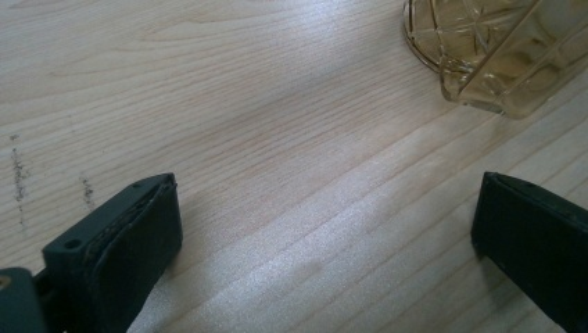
camera to point (279, 318) distance pls
I need it in inches. No need to be exact. Number only.
4
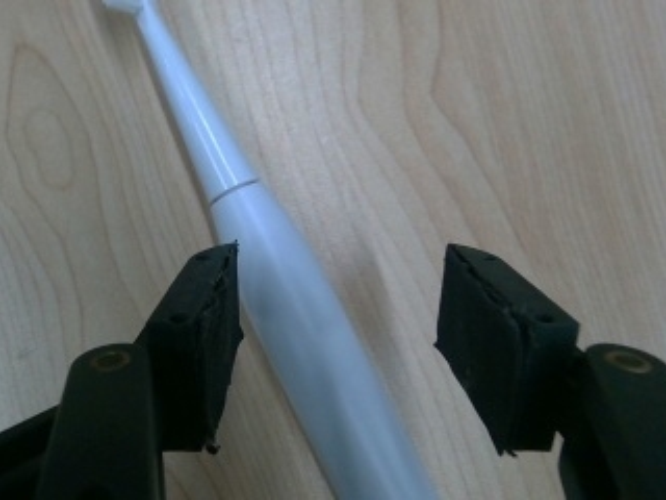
camera to the white toothbrush seen at (279, 271) distance pls
I need it in inches. No need to be exact. Number only.
4
